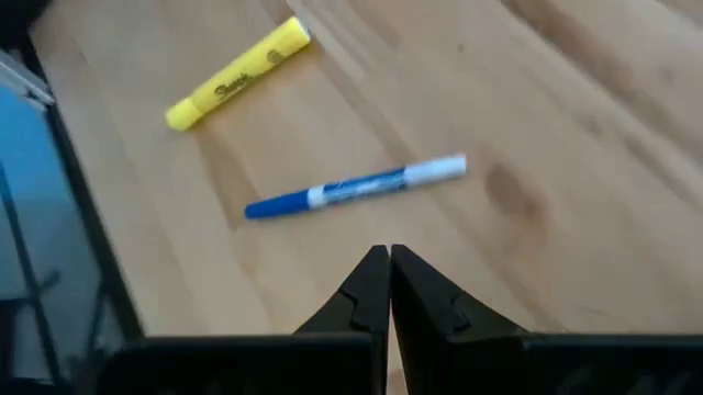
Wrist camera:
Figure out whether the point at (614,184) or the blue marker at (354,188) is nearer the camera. point at (614,184)
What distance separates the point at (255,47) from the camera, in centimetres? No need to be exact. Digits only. 23
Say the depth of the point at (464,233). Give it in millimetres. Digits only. 183
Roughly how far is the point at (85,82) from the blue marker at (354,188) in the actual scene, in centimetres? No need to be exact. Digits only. 30
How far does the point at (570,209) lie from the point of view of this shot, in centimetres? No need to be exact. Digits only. 17
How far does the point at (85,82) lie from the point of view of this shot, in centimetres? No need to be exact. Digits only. 33
